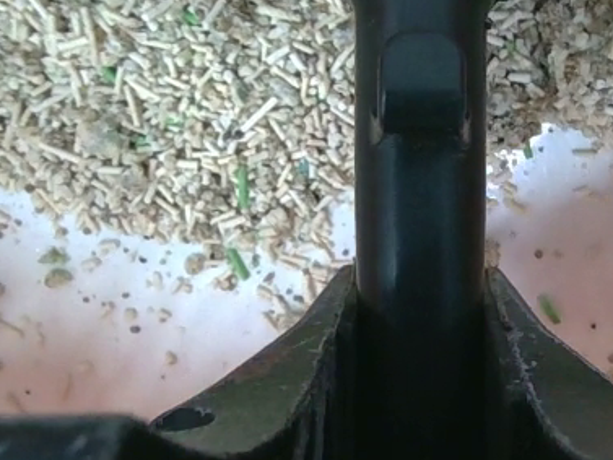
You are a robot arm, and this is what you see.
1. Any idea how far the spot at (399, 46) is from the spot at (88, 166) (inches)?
3.9 in
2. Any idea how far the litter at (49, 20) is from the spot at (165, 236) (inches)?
2.3 in
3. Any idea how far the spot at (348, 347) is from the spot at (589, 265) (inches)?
4.0 in
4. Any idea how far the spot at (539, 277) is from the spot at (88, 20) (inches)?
5.0 in
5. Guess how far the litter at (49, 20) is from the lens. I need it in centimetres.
16.9 cm
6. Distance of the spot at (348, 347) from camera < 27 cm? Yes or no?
yes
